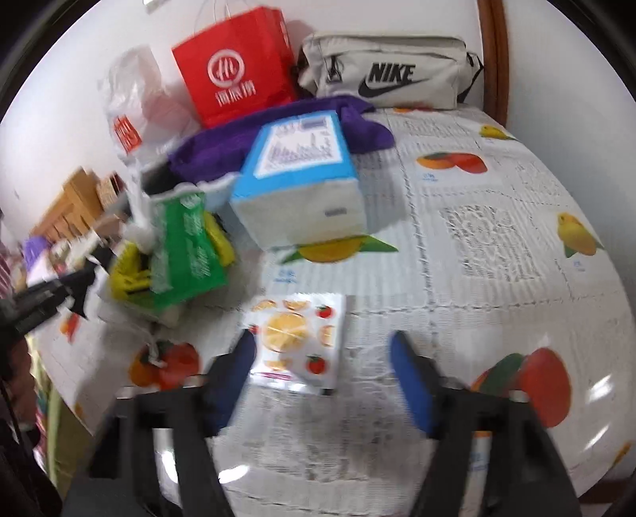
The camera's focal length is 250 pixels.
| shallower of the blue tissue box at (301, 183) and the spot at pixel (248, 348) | the spot at pixel (248, 348) |
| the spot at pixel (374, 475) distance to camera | 9 centimetres |
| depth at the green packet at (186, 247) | 15 centimetres |
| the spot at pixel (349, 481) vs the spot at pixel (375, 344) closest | the spot at pixel (349, 481) |
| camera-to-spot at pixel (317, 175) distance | 15 centimetres |
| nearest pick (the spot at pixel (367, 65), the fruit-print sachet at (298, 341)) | the fruit-print sachet at (298, 341) |
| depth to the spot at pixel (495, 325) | 12 centimetres |
